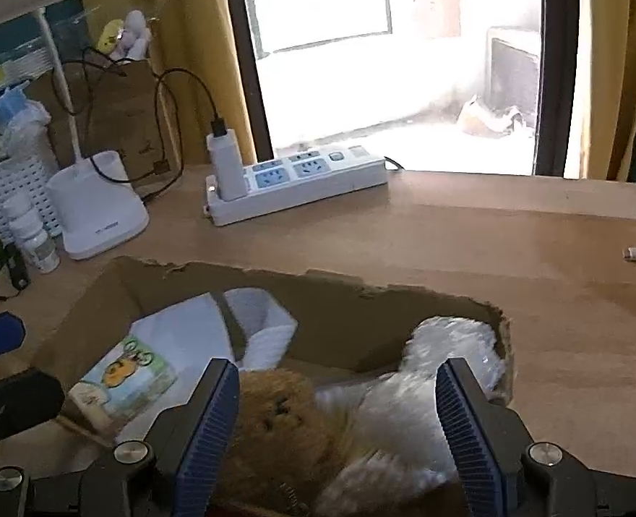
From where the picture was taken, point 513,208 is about 39 centimeters away.
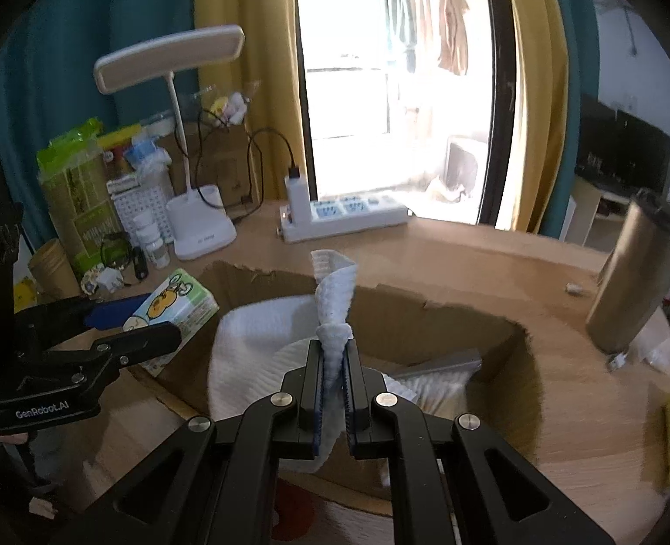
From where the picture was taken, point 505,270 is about 29 centimeters away.
